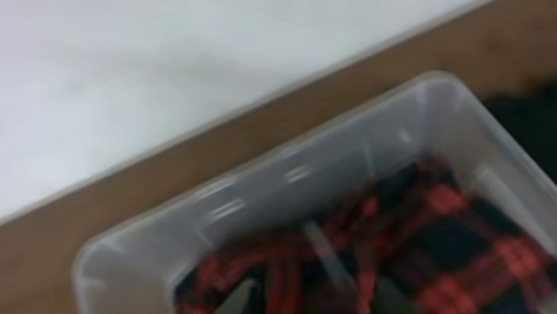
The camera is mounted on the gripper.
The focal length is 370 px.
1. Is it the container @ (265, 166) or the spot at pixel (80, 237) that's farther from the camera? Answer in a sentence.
Looking at the container @ (265, 166) and the spot at pixel (80, 237), the one further back is the spot at pixel (80, 237).
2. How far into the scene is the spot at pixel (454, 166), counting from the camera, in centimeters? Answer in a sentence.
The range from the camera to the spot at pixel (454, 166) is 36.1 cm.
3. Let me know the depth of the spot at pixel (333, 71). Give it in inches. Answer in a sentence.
From the lens, the spot at pixel (333, 71) is about 21.7 in away.
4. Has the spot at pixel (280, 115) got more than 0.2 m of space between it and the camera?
Yes
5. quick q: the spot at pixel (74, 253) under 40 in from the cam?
Yes
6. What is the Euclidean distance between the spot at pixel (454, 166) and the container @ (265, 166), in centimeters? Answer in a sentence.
Between the spot at pixel (454, 166) and the container @ (265, 166), the distance is 18.8 cm.
